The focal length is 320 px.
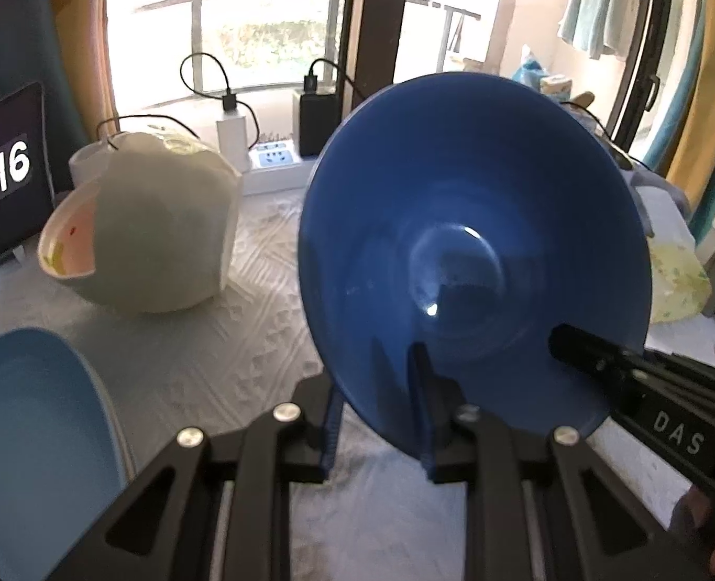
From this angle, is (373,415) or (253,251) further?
(253,251)

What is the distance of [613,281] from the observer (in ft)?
0.418

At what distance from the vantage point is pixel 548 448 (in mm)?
65

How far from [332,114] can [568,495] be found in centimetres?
31.8

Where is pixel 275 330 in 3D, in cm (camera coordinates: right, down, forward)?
(-5.0, 2.4, 19.0)

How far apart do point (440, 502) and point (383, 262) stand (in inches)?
4.77

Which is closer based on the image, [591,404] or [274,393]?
[591,404]

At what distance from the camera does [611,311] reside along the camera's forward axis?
4.99 inches

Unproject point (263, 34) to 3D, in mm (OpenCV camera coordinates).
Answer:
(-530, -1348, 1255)

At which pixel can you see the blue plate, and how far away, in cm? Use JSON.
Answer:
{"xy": [471, 270], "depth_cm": 17.5}

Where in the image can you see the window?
(230, 34)

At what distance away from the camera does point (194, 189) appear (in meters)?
0.138

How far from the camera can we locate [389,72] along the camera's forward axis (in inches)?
15.05

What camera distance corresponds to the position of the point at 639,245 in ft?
0.371

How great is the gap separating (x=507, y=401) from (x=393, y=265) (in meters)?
0.088

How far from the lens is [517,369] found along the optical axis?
0.489 feet

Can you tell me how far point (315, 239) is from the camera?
0.329ft

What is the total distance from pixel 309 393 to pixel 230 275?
5.97 inches

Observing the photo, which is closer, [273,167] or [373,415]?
[373,415]
